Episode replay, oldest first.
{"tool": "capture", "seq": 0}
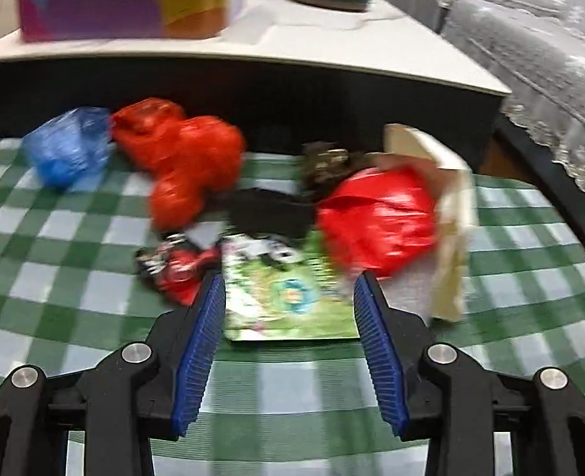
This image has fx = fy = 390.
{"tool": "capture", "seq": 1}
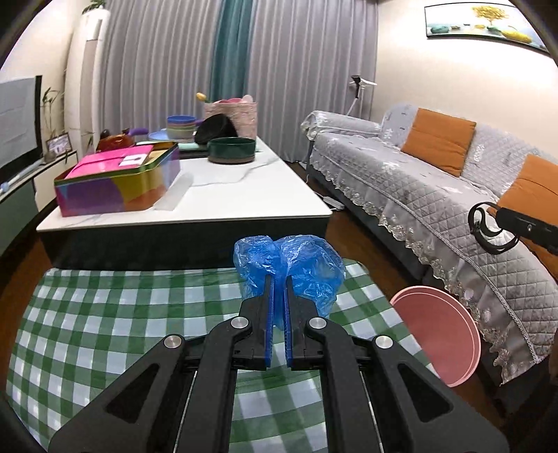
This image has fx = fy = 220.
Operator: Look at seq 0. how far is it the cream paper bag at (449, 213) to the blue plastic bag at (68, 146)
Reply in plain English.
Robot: My estimate is 30.1 cm.
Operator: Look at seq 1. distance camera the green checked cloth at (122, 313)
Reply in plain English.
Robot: Approximately 24.1 cm.
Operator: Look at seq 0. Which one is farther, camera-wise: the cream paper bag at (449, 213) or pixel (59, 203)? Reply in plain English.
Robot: Pixel (59, 203) lies farther out.
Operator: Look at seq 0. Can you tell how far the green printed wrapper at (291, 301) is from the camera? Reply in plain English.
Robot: It's roughly 23.1 cm from the lens.
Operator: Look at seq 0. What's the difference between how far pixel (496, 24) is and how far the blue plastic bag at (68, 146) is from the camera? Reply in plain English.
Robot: Pixel (496, 24) is farther by 76.4 cm.
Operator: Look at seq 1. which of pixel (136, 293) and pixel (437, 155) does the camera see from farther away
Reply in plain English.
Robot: Pixel (437, 155) is more distant.
